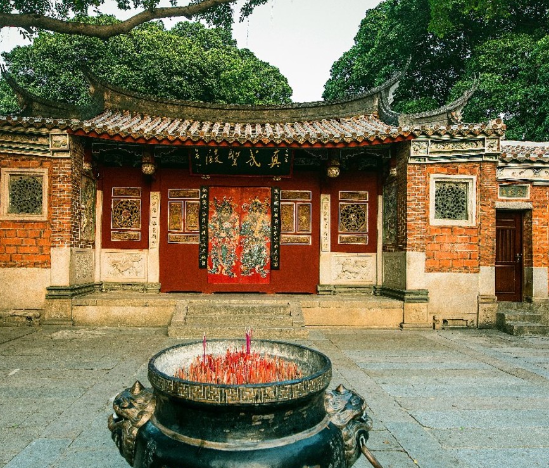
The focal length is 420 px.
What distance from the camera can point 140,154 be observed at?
873 cm

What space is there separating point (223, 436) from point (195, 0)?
800 cm

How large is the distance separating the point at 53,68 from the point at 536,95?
17455 millimetres

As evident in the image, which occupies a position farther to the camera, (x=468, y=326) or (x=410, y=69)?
(x=410, y=69)

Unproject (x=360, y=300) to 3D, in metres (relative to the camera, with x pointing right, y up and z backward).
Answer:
(1.62, -1.27, -8.08)

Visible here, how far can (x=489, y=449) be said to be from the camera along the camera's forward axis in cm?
311

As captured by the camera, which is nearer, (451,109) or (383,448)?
(383,448)

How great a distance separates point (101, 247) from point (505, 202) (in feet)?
26.8

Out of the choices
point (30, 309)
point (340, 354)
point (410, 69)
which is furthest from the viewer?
point (410, 69)

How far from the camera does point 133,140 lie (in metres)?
7.48

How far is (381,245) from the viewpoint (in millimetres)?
9139

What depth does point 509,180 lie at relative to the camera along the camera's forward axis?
27.6 feet

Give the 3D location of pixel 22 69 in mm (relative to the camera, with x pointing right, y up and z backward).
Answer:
(-10487, 6838, -16941)

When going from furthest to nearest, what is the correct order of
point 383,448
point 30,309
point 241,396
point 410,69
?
point 410,69 → point 30,309 → point 383,448 → point 241,396

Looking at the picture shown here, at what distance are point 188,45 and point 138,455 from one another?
61.9 feet

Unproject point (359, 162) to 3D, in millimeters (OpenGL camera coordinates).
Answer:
(1808, 1526, -9216)

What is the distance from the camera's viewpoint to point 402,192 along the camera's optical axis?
830 cm

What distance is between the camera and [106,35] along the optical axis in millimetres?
5877

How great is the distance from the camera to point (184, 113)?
10396 mm

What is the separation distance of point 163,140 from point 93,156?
6.34ft

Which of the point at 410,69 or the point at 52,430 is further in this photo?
the point at 410,69

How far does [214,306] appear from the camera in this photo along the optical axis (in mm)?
7665

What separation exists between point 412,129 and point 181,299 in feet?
17.3
